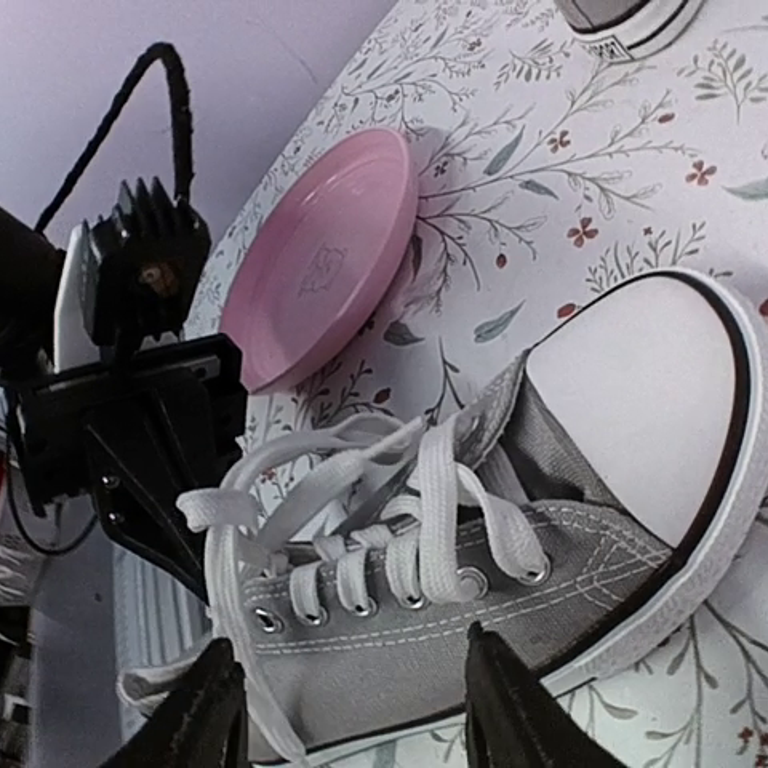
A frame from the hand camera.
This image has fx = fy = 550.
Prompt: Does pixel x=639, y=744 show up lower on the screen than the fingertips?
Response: yes

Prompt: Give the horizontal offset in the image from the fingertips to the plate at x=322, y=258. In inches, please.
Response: left 0.7in

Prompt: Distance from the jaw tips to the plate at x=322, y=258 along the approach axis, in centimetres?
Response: 30.3cm

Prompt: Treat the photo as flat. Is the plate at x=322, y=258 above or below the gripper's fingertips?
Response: above

